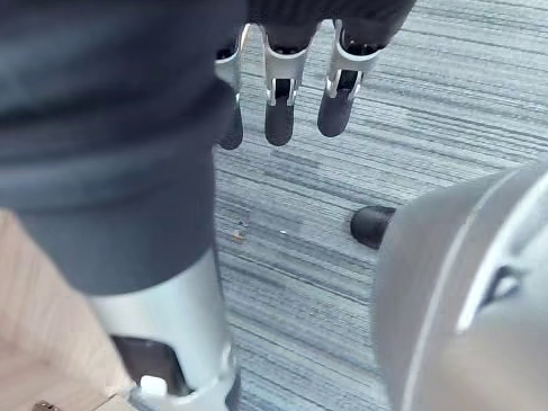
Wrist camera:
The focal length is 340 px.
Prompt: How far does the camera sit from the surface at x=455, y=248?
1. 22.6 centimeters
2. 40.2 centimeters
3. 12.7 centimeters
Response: 3

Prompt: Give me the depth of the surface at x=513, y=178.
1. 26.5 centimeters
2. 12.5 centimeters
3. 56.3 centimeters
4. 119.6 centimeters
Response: 2

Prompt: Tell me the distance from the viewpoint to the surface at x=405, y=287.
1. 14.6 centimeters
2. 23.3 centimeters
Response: 1

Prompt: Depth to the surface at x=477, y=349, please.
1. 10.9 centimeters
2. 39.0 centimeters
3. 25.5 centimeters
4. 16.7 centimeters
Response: 1

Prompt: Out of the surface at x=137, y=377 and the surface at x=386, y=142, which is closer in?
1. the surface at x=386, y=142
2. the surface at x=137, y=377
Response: 2

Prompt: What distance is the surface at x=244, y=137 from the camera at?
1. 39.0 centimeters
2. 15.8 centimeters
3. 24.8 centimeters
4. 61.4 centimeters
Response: 4

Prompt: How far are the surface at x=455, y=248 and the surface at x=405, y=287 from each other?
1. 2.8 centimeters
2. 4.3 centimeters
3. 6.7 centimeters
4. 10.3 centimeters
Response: 1

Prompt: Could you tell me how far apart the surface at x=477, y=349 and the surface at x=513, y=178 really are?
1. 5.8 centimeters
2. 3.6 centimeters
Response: 1

